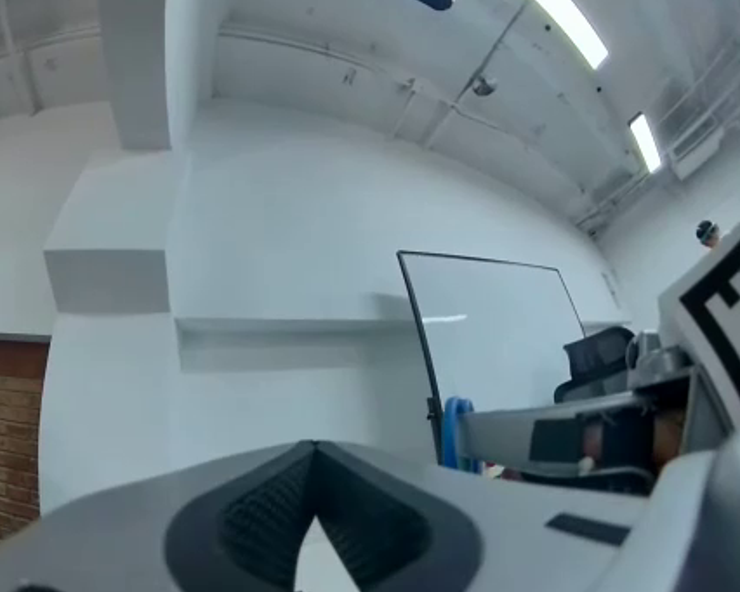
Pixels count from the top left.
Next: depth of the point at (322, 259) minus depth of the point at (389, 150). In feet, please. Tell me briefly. -2.8 feet.
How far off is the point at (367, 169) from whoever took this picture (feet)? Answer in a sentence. That's 5.4 feet.
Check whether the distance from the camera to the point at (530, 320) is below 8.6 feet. Yes.
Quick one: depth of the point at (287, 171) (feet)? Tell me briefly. Estimated at 4.2 feet.
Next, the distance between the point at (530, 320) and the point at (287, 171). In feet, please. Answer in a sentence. That's roughly 4.7 feet.
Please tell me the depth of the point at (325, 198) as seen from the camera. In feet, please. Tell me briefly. Approximately 4.3 feet.
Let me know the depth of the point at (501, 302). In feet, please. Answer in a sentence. The camera is 3.9 feet from the point at (501, 302).
